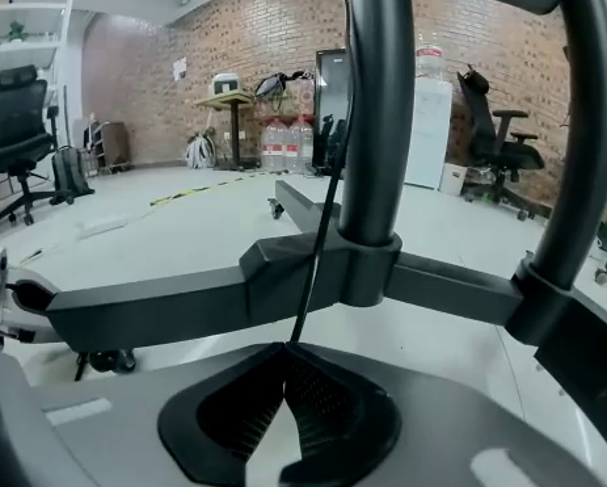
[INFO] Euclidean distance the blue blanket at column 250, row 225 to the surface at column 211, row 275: Blue blanket not found.
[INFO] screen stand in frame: Yes.
